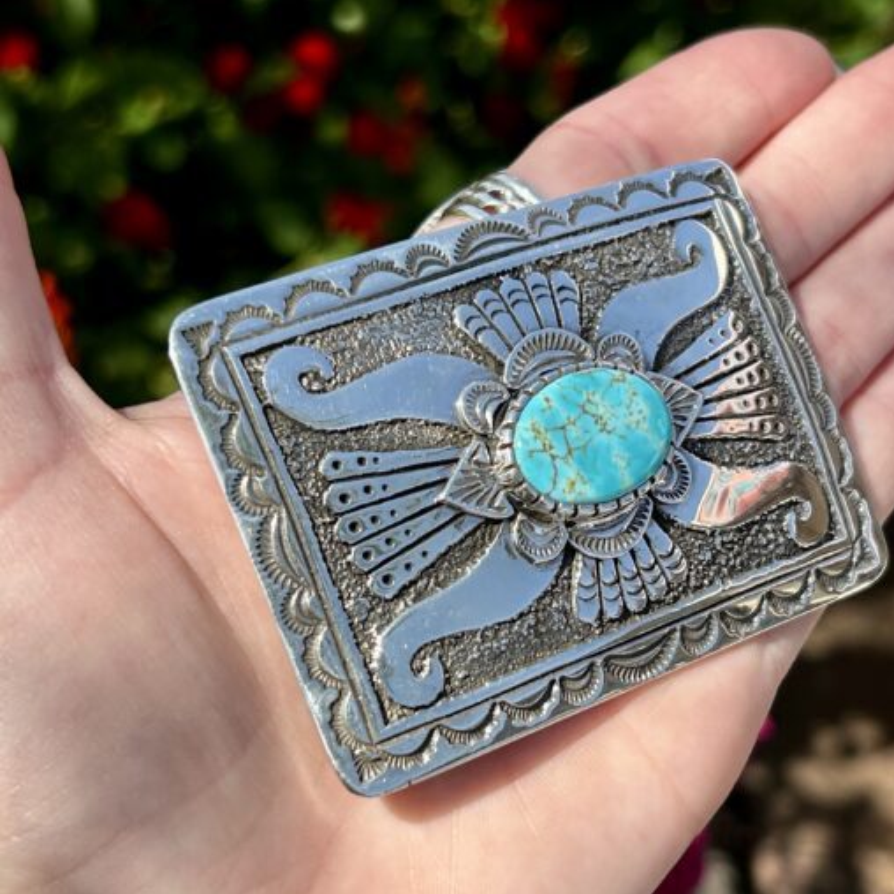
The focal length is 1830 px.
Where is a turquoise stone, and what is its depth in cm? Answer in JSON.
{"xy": [592, 435], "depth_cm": 23.0}
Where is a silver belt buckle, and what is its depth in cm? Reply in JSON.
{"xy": [525, 461], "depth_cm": 22.7}
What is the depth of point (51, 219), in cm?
28.4
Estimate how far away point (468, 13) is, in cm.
31.6
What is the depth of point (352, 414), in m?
0.22
